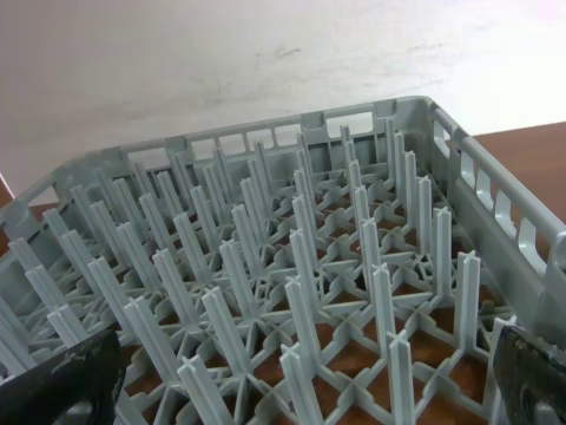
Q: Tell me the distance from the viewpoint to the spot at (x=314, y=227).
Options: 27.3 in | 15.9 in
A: 15.9 in
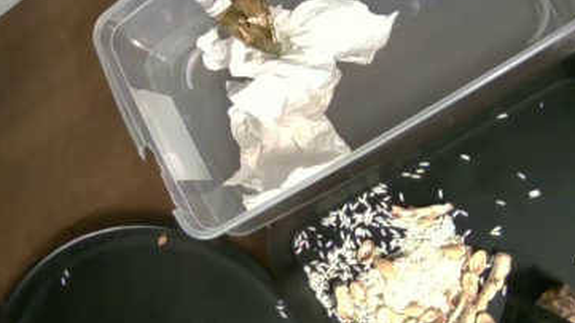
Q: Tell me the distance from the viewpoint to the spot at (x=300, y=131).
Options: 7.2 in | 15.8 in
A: 15.8 in
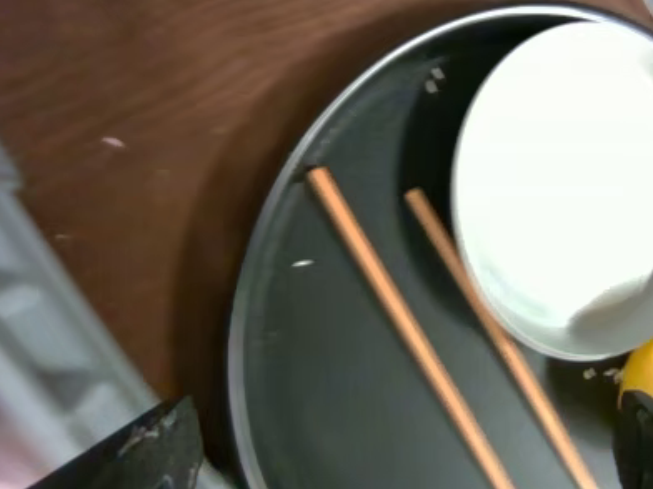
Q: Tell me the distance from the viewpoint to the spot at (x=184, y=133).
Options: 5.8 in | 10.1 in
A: 10.1 in
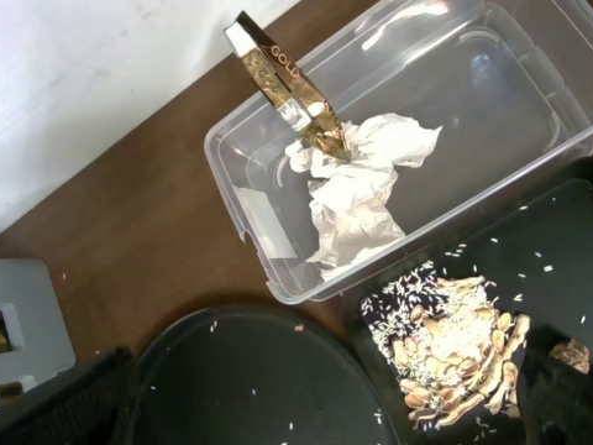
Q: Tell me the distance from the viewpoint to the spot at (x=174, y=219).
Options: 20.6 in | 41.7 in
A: 20.6 in
